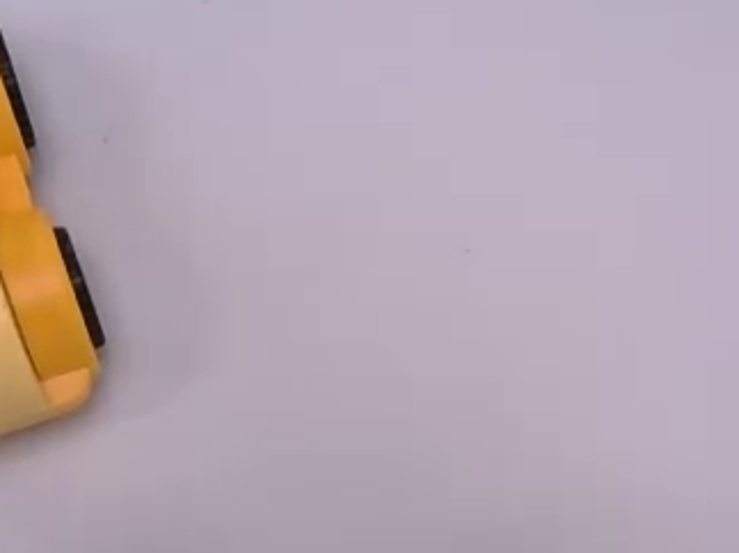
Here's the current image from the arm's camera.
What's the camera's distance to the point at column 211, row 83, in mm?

Roughly 223 mm.

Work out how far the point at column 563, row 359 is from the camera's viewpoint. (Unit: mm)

Roughly 222 mm.

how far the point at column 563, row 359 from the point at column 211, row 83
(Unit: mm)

Roughly 110 mm.

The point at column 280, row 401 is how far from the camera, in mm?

Roughly 203 mm.

